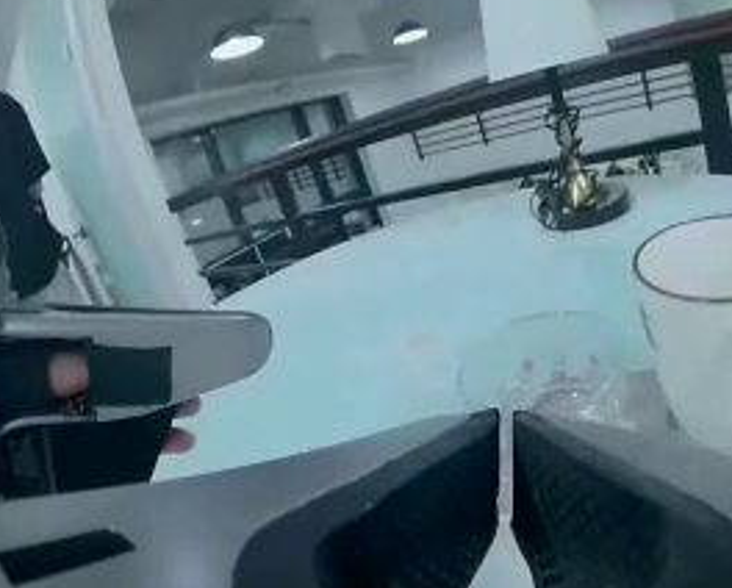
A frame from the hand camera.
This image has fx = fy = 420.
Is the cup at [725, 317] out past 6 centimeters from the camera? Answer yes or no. yes
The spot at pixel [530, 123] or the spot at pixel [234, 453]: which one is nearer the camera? The spot at pixel [234, 453] is the nearer one.
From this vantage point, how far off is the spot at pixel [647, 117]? Estimated at 414.4 centimeters.
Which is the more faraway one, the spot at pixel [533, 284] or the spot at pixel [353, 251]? The spot at pixel [353, 251], I'd say.
